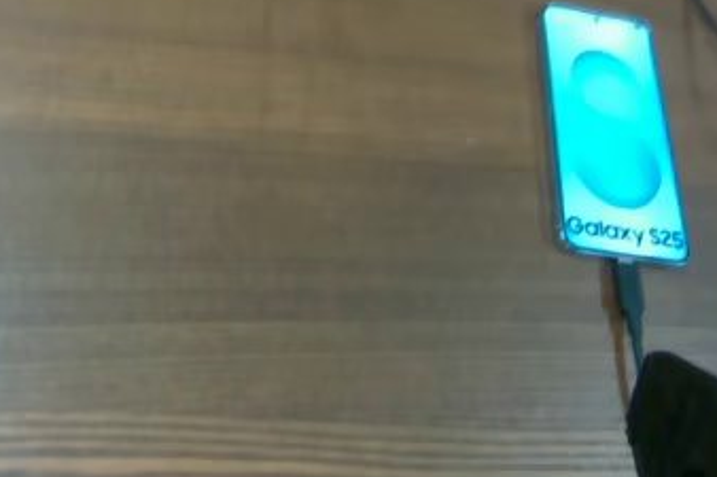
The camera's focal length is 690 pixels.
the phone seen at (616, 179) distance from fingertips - 30.7 cm
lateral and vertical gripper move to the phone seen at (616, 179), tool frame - 16.4 cm to the right / 9.8 cm down
